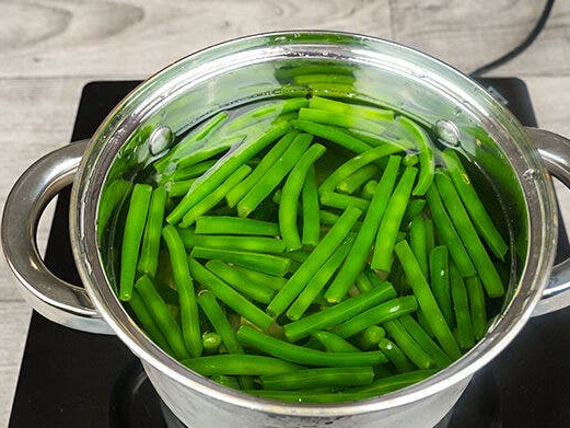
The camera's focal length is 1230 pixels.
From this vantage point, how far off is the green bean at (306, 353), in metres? I'd say 0.619 metres.
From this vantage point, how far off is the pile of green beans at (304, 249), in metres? I'd say 0.662 metres.
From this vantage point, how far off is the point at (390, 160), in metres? I'd say 0.689 metres.
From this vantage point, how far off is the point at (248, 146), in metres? I'd say 0.698 metres.
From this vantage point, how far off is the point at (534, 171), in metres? I'd say 0.617 metres.
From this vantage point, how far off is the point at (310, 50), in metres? I'd say 0.675 metres.
